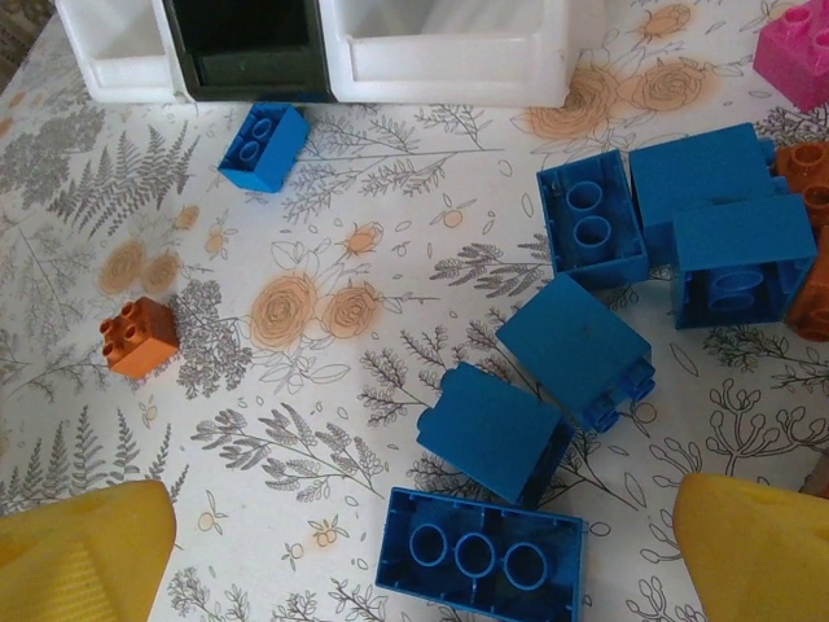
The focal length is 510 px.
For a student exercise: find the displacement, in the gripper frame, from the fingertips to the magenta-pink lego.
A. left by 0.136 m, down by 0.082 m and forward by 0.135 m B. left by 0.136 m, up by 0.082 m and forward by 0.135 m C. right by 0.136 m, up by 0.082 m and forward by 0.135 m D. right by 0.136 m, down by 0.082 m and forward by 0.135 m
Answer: C
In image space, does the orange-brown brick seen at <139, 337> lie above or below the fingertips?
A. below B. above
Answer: B
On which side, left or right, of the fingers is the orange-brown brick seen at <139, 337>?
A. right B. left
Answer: B
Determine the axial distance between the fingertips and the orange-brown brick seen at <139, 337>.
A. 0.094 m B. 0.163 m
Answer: B
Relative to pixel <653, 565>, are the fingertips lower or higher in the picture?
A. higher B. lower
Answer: A
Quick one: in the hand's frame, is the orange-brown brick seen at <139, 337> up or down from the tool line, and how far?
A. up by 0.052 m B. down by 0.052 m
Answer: B
